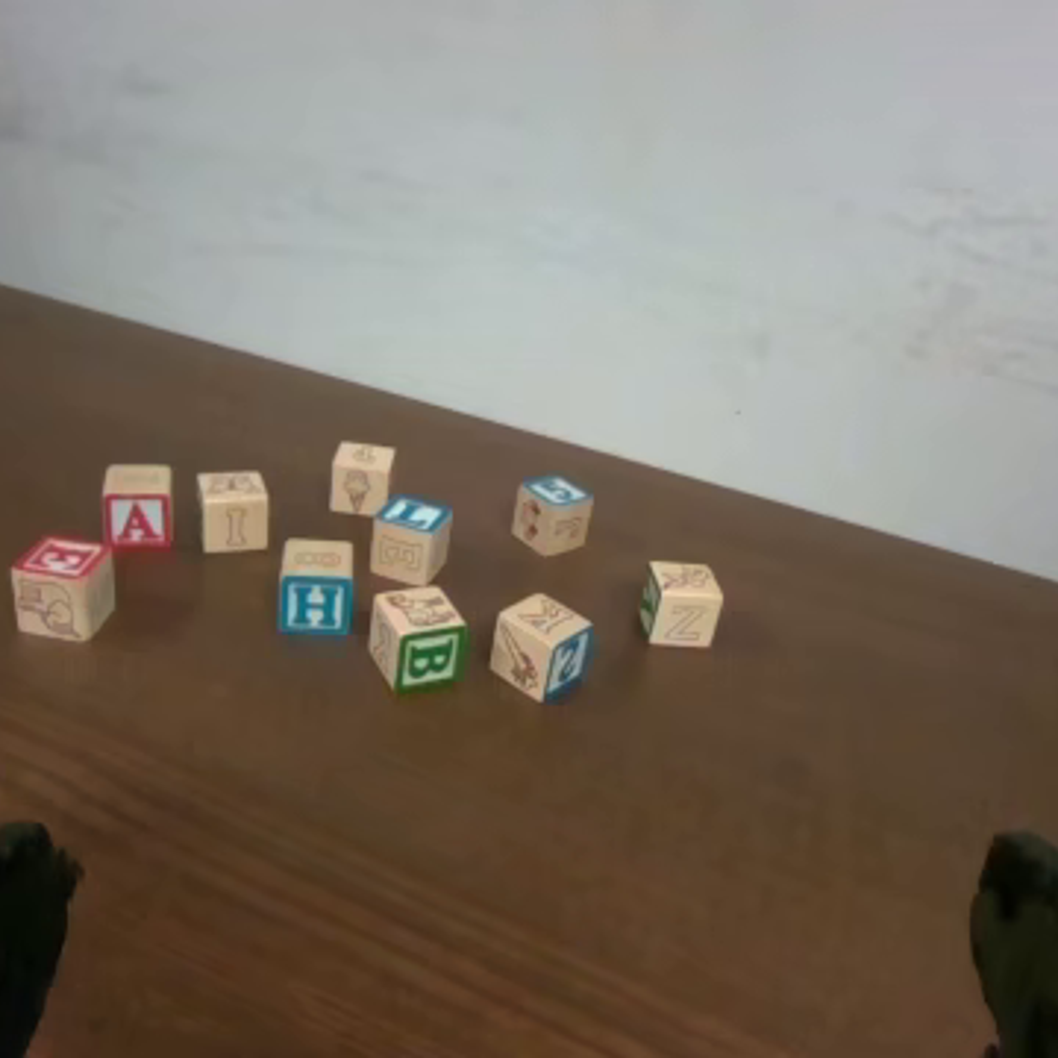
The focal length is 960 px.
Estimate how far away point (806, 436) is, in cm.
59.9
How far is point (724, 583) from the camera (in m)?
0.517
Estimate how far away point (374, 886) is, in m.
0.308
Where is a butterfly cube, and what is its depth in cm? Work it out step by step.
Pixel: (545, 633)
Edges: (499, 621), (587, 674)
Span in pixels = sqrt((587 - 499)^2 + (674 - 621)^2) = 103 px
Physical span: about 4.6 cm
Depth = focal length * physical span / span in pixels = 960 * 4.6 / 103 = 42.9 cm
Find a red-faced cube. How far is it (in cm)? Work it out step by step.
Pixel: (142, 527)
Edges: (138, 465), (138, 548)
Span in pixels = 548 - 465 = 83 px
Physical span: about 4.0 cm
Depth = focal length * physical span / span in pixels = 960 * 4.0 / 83 = 46.3 cm
